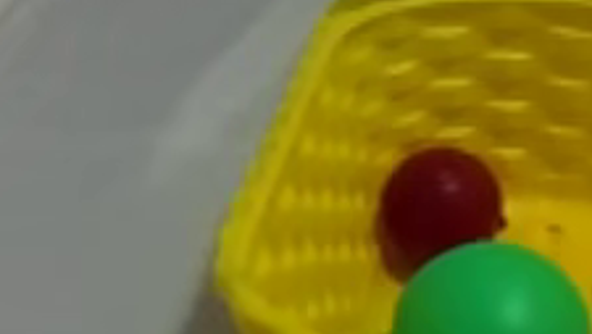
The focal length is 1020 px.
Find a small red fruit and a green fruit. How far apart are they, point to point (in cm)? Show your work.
Small red fruit: pixel (443, 193), depth ≈ 39.3 cm
Green fruit: pixel (493, 311), depth ≈ 32.0 cm
Offset across the image ≈ 4.1 cm
Depth offset = 39.3 - 32.0 = 7.3 cm
Distance = √(offset across the image² + depth offset²) = √(4.1² + 7.3²) = 8.4 cm
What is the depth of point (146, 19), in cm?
63.1
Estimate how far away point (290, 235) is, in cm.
33.1
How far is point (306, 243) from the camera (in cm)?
34.3
